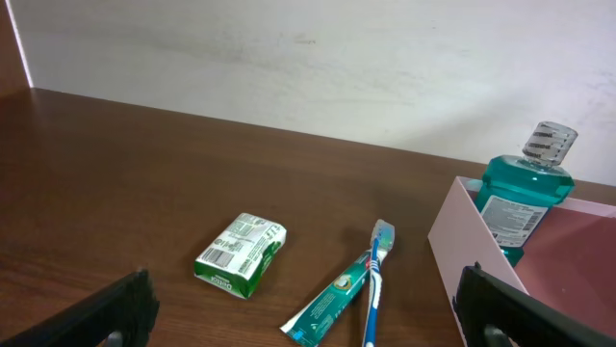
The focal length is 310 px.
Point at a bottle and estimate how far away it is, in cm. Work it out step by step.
Location: (529, 184)
Endpoints: (492, 159), (552, 205)
Size in pixels = √((552 - 492)² + (205 - 159)²) = 76 px
Physical size ≈ 7.3 cm
Distance from the camera = focal length · physical size / size in pixels = 310 · 7.3 / 76 = 29.8 cm
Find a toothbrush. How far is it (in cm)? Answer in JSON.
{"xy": [383, 234], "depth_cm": 34.2}
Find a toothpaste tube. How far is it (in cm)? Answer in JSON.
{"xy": [306, 327], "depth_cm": 25.7}
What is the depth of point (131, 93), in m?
0.603
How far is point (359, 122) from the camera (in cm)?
61.0
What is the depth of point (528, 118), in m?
0.587
